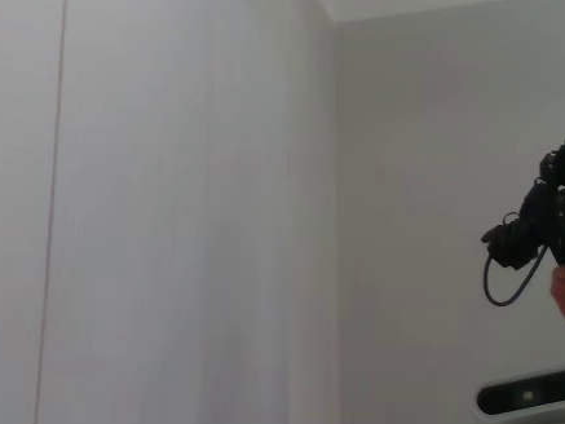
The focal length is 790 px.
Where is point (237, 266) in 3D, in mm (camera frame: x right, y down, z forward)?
(-67, 82, 1164)

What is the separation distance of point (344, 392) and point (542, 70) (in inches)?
33.74

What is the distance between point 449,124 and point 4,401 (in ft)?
4.55

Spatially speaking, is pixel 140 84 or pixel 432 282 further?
pixel 432 282

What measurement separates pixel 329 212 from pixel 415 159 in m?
0.25

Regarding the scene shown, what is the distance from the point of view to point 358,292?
175.9 centimetres

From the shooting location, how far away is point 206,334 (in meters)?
1.03

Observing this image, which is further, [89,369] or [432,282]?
[432,282]

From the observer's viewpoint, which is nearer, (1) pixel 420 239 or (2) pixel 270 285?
(2) pixel 270 285

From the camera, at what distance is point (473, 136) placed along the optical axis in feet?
5.92

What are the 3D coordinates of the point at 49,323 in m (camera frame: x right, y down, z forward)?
(-0.206, 0.100, 0.702)

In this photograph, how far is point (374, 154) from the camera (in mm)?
1854

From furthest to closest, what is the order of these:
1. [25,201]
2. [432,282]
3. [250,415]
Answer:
1. [432,282]
2. [250,415]
3. [25,201]

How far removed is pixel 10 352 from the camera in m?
0.65

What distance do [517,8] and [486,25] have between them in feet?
0.26

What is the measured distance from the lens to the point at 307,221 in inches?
61.77

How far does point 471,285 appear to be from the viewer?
1.70 m

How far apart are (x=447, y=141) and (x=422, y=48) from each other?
0.25m

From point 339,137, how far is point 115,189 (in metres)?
1.11

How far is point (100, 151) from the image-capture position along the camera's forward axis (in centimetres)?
81.5

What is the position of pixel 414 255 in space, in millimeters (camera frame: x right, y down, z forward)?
(294, 97, 1754)

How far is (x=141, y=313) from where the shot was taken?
86.6 centimetres

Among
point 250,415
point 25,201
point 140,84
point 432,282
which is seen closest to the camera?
point 25,201
